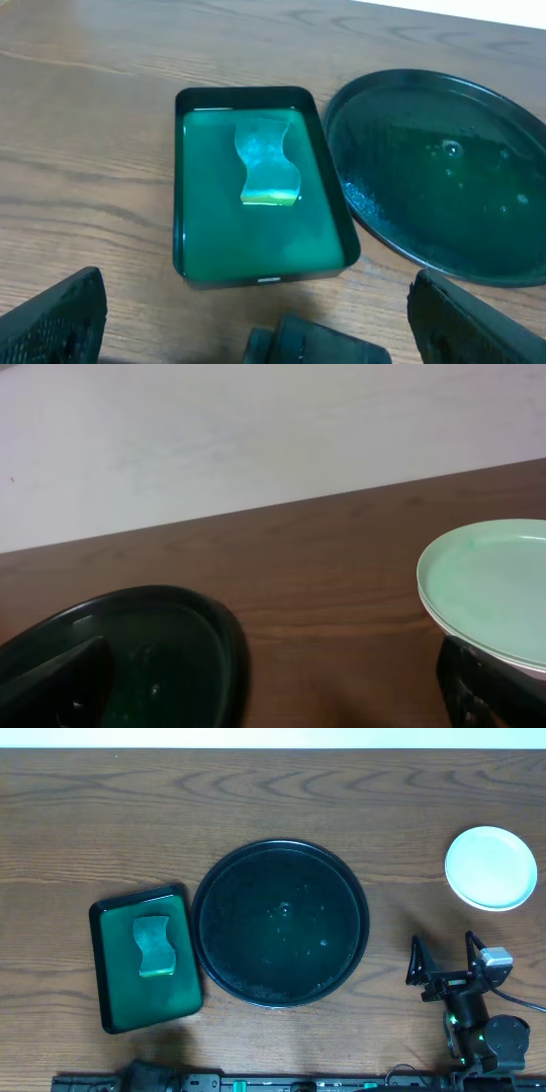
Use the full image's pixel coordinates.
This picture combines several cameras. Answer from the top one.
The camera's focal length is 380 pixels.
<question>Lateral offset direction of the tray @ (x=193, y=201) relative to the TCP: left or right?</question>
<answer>left</answer>
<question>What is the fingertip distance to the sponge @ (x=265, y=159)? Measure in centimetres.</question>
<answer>36 cm</answer>
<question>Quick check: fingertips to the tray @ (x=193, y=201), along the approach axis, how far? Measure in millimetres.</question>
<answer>299 mm</answer>
